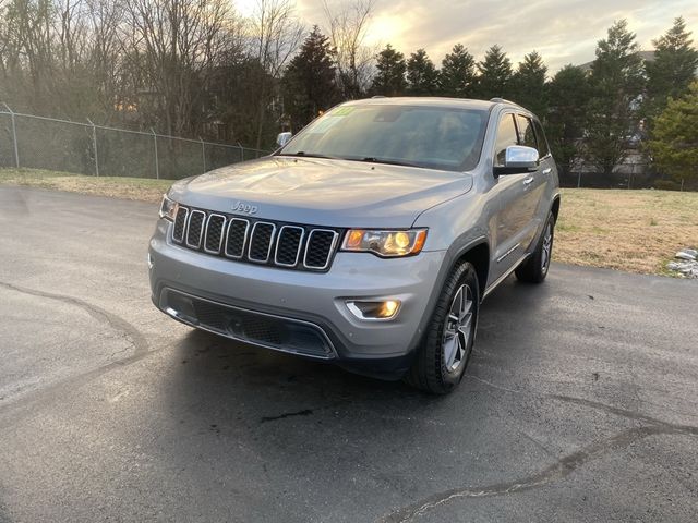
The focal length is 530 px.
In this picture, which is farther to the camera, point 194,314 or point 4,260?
point 4,260

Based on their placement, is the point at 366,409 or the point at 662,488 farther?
the point at 366,409

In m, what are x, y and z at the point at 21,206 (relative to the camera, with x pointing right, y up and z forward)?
(-5.75, 0.97, 9.30)

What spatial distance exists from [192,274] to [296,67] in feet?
119

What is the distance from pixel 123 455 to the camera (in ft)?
8.29

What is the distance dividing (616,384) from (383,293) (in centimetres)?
198

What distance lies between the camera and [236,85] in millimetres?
32062

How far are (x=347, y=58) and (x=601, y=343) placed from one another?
36975mm

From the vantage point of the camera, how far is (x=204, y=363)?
352 centimetres

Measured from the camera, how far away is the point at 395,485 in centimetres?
241

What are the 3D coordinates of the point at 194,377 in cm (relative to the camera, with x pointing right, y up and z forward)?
(-97, -73, 332)

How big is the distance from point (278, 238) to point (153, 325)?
1906 mm

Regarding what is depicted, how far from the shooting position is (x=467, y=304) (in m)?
3.45

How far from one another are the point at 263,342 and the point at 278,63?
34.4 m

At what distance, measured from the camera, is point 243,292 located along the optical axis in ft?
8.96

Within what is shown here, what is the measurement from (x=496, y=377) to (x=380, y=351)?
49.5 inches

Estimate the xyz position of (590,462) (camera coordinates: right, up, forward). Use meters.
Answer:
(1.22, -1.01, 2.67)

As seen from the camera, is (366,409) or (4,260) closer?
(366,409)

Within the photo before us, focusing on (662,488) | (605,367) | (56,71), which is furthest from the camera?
(56,71)

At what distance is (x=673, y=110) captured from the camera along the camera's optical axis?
41.9m

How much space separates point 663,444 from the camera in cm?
286

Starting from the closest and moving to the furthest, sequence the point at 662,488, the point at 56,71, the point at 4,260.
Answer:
the point at 662,488 → the point at 4,260 → the point at 56,71

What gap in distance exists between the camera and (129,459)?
98.7 inches
